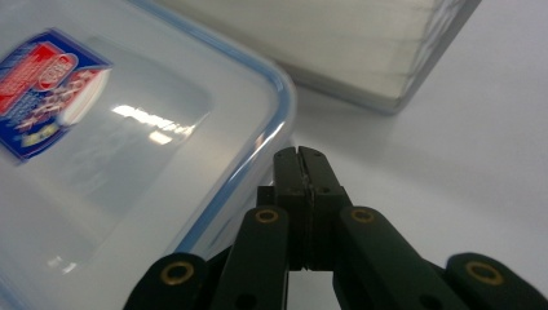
<question>Depth to the point at (150, 87), please.</question>
<answer>Roughly 7.5 inches from the viewpoint.</answer>
<question>need distance the point at (513, 72) to the point at (321, 231)</question>
<answer>They're about 7.0 inches apart.</answer>
<question>Is the point at (321, 231) further away from the camera than the point at (513, 72)?</question>
<answer>No</answer>
<question>Not the pixel distance, the real one: how far is the point at (407, 51) from the point at (540, 132)?</question>
<answer>I get 3.5 inches.</answer>
<question>Tell me the distance from the camera to the point at (407, 51).</question>
<answer>Roughly 6.6 inches.</answer>
